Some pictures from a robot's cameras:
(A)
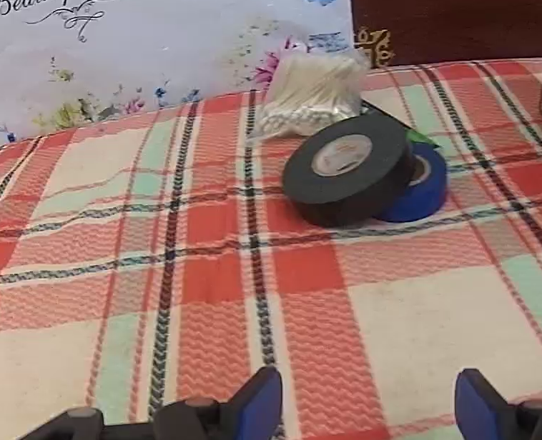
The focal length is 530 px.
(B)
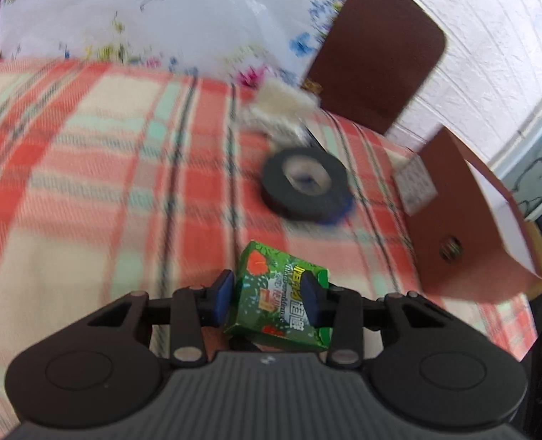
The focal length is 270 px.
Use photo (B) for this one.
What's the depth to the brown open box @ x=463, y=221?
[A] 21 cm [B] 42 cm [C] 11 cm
[A] 21 cm
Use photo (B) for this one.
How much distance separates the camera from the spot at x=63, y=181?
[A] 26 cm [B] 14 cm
[B] 14 cm
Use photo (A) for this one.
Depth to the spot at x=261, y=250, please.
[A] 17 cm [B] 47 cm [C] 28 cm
[C] 28 cm
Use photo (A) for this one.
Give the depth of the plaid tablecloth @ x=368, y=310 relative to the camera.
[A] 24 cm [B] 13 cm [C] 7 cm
[A] 24 cm
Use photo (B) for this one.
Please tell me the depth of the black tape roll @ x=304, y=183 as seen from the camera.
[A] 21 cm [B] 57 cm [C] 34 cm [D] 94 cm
[A] 21 cm
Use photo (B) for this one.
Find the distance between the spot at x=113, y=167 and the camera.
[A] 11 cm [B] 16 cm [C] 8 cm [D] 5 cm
[B] 16 cm
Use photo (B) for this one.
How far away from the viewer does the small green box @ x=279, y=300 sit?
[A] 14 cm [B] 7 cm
[A] 14 cm
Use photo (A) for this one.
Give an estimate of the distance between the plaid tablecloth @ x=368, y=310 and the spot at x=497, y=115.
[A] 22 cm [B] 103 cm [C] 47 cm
[A] 22 cm
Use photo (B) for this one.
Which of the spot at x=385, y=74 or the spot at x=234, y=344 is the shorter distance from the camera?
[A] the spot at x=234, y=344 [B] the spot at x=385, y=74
[A] the spot at x=234, y=344
